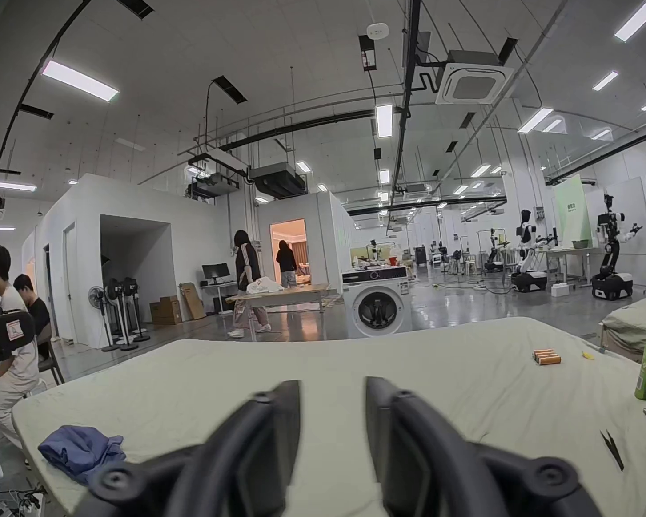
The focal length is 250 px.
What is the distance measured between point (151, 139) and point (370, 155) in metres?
7.448

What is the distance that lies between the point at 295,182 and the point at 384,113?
3.430 meters

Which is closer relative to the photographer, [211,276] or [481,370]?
[481,370]

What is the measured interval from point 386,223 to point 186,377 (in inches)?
319.58

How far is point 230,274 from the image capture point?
6.992 metres

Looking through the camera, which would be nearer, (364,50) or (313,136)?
(364,50)

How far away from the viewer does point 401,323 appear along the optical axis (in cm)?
214.7

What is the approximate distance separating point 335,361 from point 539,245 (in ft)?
16.080

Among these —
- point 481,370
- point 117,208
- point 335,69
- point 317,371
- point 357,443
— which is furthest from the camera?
point 335,69

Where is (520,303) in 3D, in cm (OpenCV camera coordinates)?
(306.3, 66.5, 308.1)

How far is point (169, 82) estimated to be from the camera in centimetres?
410.9

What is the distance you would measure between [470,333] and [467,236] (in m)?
7.905

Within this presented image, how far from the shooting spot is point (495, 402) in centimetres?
43.3

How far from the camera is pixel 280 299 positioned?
231.6 cm

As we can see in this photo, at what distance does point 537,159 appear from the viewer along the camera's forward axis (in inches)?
202.12

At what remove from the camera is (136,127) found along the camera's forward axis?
525.3 centimetres

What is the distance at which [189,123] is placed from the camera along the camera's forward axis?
5952 millimetres

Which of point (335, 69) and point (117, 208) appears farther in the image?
point (335, 69)

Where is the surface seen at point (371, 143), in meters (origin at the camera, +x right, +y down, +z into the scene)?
(1.712, -4.197, 8.504)

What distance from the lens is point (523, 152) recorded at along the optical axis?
5.287 metres

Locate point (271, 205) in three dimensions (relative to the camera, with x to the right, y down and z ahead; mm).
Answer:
(-1617, -1666, 7723)

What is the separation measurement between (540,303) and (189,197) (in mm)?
8312

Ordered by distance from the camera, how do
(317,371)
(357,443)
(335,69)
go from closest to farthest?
(357,443)
(317,371)
(335,69)
